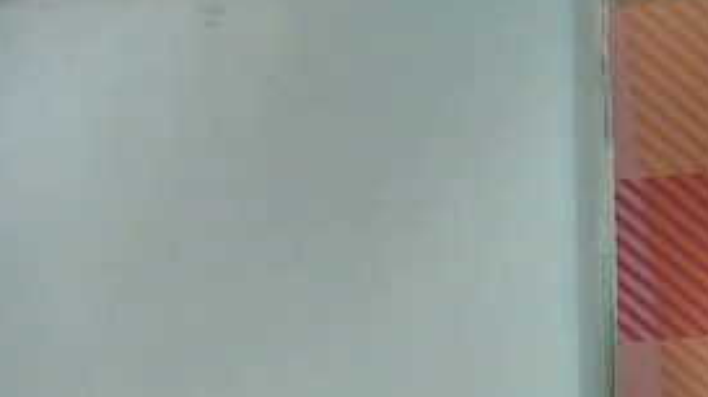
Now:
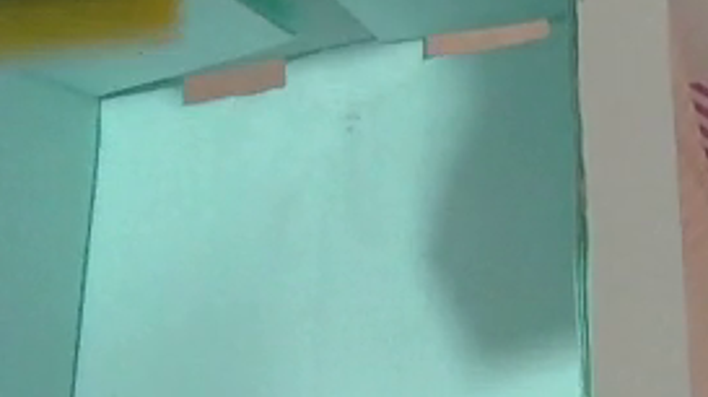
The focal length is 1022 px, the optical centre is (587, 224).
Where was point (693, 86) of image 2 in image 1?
hidden
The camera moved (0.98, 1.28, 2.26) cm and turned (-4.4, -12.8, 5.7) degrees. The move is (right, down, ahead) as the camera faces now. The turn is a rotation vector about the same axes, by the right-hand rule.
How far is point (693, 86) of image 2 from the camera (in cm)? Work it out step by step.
In image 1: hidden, so can't triangulate
Depth ≈ 51.8 cm
